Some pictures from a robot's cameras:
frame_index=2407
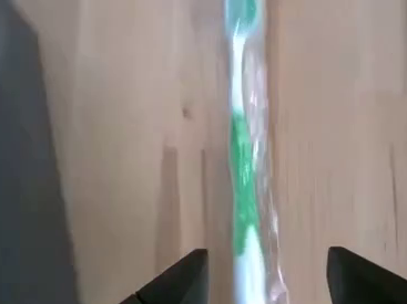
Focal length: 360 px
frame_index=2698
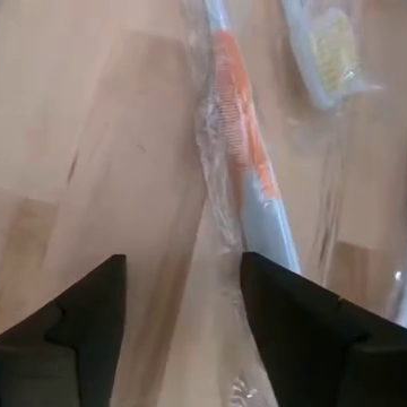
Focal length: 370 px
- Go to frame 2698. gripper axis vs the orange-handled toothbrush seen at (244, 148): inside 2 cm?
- No.
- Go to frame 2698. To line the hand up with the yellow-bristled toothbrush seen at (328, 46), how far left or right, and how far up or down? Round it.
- 5 cm right, 6 cm up.
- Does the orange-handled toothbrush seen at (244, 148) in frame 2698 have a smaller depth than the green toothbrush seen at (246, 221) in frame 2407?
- Yes.
